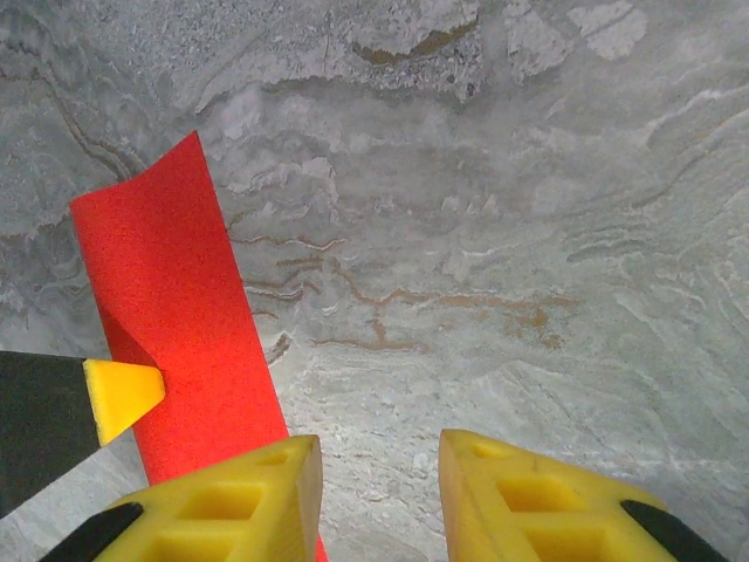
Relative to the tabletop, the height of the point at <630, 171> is 0 millimetres.
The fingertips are 50 millimetres off the tabletop.
